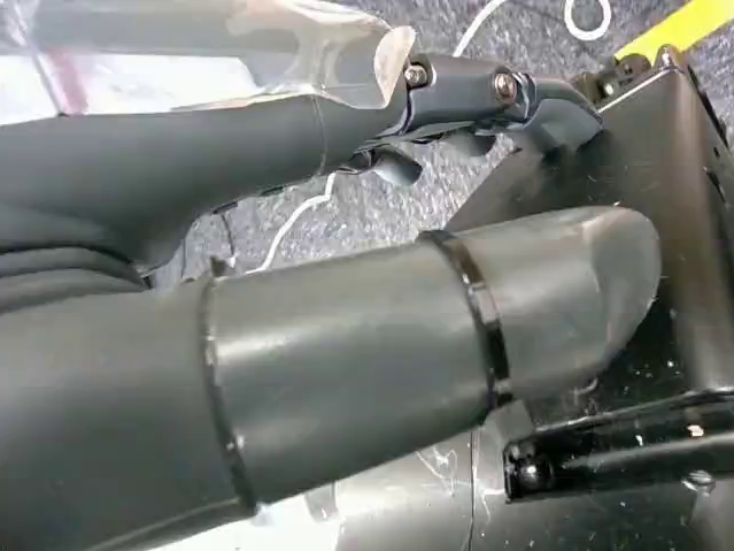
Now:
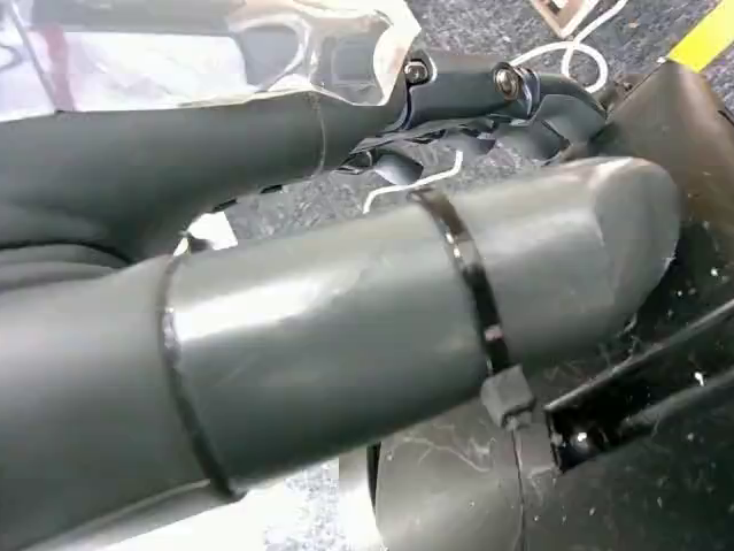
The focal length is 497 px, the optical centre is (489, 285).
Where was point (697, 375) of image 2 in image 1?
[638, 438]
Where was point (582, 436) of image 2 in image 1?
[532, 469]
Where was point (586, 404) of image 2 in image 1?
[540, 441]
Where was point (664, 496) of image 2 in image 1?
[592, 549]
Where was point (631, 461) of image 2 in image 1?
[570, 510]
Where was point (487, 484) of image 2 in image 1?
[443, 491]
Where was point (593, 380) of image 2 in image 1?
[550, 425]
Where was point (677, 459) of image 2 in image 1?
[608, 520]
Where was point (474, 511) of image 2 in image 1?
[429, 512]
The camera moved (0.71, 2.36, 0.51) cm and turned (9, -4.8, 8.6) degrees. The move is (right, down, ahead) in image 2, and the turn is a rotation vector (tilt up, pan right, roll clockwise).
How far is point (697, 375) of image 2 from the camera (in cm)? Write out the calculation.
Match in image 1: (638, 438)
Lens distortion: small
With the camera's turn undone = (638, 438) rotated by (-9, 4.8, -8.6) degrees = (725, 505)
Shift in y = 505 - 375 = 130 px
Pixels from centre = 505 - 285 = 220 px
Depth = (focal length * move down - pixels from centre * move ahead) / shift = (497 * 2.36 - 220 * 0.51) / 130 = (1172.92 - 112.2) / 130 = 1060.72 / 130 = 8.2 cm
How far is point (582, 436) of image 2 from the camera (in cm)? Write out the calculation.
Match in image 1: (532, 469)
Lens distortion: small
With the camera's turn undone = (532, 469) rotated by (-9, 4.8, -8.6) degrees = (615, 554)
Shift in y = 554 - 436 = 118 px
Pixels from centre = 554 - 285 = 269 px
Depth = (focal length * move down - pixels from centre * move ahead) / shift = (497 * 2.36 - 269 * 0.51) / 118 = (1172.92 - 137.19) / 118 = 1035.73 / 118 = 8.8 cm
